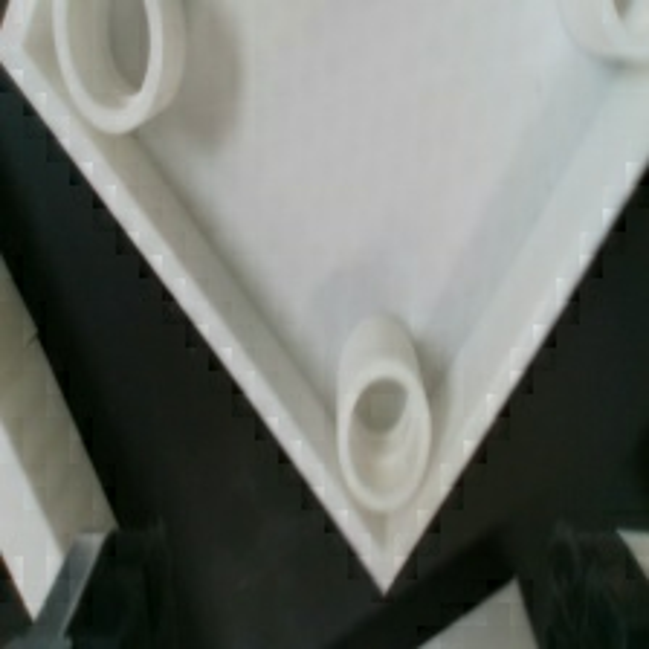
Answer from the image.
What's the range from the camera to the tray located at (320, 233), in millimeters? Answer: 175mm.
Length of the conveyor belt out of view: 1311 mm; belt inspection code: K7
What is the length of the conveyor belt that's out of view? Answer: 1311 mm
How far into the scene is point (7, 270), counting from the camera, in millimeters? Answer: 180mm.
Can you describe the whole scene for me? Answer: A white, shallow part with raised edges lies on a dark surface, with one corner pointing toward the bottom of the picture. Hollow round posts stand inside it near its corners. Other pale objects and dark gripper parts show around the edges, and the image is rather blurry.
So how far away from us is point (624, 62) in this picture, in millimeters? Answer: 160mm.
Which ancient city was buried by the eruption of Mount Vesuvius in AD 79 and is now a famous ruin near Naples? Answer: The city was Pompeii.
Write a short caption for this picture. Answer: White tray-like part with hollow round posts
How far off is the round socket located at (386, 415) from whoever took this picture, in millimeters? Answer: 185mm.
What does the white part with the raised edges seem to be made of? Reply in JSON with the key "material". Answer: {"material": "plastic"}
